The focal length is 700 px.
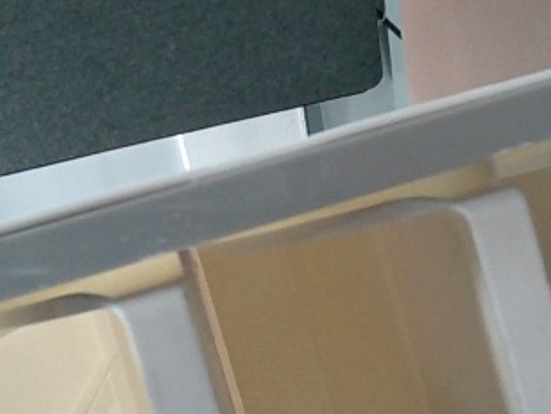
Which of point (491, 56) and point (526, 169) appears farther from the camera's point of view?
point (491, 56)

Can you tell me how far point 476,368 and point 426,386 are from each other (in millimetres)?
68

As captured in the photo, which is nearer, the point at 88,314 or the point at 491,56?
the point at 88,314

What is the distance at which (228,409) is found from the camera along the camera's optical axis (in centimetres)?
13.3

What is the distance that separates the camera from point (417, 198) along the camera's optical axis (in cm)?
13.3

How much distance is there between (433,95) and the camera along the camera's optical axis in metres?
0.55

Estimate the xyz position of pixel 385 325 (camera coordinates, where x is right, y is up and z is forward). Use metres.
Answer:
(0.039, -0.042, 0.246)

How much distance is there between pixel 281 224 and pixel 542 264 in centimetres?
5.2

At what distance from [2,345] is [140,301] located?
0.420 ft

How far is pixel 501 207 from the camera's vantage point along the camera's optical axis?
13.2cm

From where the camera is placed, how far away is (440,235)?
0.15 m

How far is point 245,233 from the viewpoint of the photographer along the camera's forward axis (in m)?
0.12

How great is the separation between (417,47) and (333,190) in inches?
18.50

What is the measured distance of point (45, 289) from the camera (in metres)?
0.12

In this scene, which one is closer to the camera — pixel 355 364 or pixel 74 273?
pixel 74 273

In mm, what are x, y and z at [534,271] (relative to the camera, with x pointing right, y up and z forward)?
(50, -12, 132)

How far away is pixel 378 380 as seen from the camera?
0.793 feet

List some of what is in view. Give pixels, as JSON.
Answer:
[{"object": "drawer", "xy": [326, 328]}]
